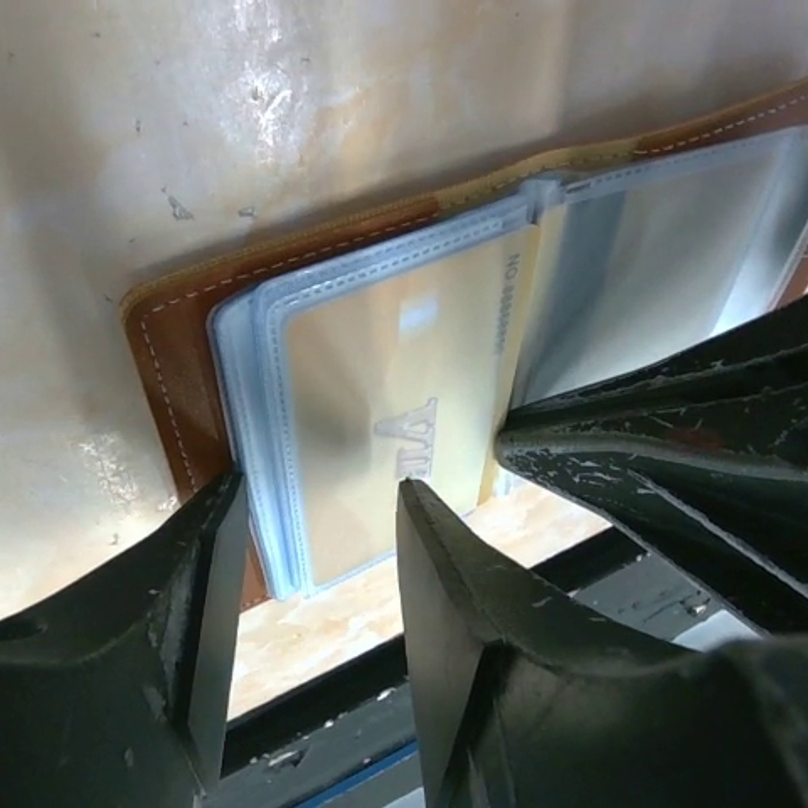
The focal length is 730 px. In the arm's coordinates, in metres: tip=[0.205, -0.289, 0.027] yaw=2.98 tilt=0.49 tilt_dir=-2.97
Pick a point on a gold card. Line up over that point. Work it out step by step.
Gold card: at (401, 349)
Spot straight below the gripper: (304, 479)
Error right in the image ≈ 0.021 m
Error up in the image ≈ 0.027 m
Image right, in the arm's axes = (cos(yaw), sin(yaw)) = (cos(2.98), sin(2.98)) = (-0.987, 0.161)
Image up, in the arm's axes = (-sin(yaw), cos(yaw)) = (-0.161, -0.987)
Move = error right × image right + error up × image up = 0.021 × (-0.987, 0.161) + 0.027 × (-0.161, -0.987) = (-0.025, -0.023) m
Goal = tip + move = (0.205, -0.289) + (-0.025, -0.023) = (0.180, -0.312) m
Length of the move = √((-0.025)² + (-0.023)²) = 0.034 m
Lined up to begin with (within 0.02 m)? 0.034 ≥ 0.02, so no
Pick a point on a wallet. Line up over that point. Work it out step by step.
Wallet: at (684, 202)
Spot straight below the gripper: (304, 479)
Error right in the image ≈ 0.088 m
Error up in the image ≈ 0.045 m
Image right, in the arm's axes = (cos(yaw), sin(yaw)) = (cos(2.98), sin(2.98)) = (-0.987, 0.161)
Image up, in the arm's axes = (-sin(yaw), cos(yaw)) = (-0.161, -0.987)
Move = error right × image right + error up × image up = 0.088 × (-0.987, 0.161) + 0.045 × (-0.161, -0.987) = (-0.094, -0.030) m
Goal = tip + move = (0.205, -0.289) + (-0.094, -0.030) = (0.111, -0.319) m
Length of the move = √((-0.094)² + (-0.030)²) = 0.099 m
Lined up to begin with (within 0.02 m)? 0.099 ≥ 0.02, so no
